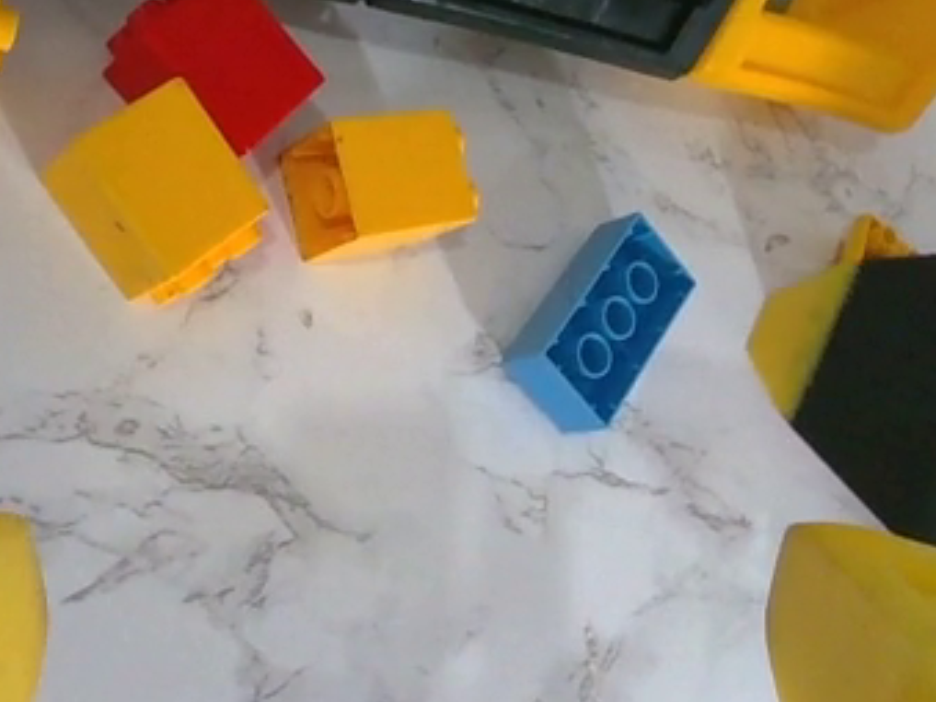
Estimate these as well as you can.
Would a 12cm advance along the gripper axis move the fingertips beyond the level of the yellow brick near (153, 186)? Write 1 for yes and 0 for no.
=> 0
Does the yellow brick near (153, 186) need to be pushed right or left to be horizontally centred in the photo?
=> right
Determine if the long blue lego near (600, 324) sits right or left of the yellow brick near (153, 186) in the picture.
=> right
